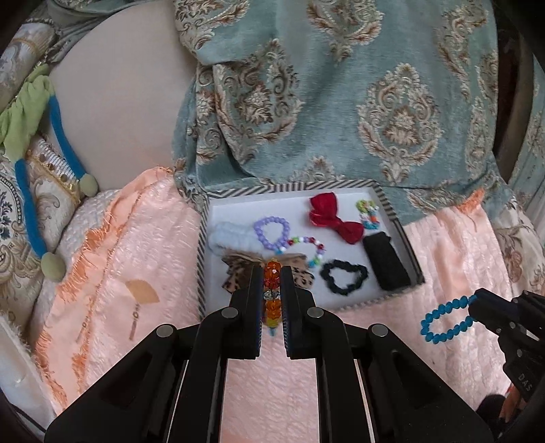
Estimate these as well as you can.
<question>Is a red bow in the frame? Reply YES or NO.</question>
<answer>YES</answer>
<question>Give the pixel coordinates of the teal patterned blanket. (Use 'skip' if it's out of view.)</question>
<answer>(340, 102)</answer>
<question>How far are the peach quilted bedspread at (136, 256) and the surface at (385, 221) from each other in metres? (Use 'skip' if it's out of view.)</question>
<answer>roughly 0.46 metres</answer>
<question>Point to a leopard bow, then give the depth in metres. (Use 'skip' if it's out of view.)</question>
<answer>(238, 272), 0.29 metres</answer>
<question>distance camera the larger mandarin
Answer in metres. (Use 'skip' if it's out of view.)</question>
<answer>skip</answer>
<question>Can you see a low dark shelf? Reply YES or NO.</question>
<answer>NO</answer>
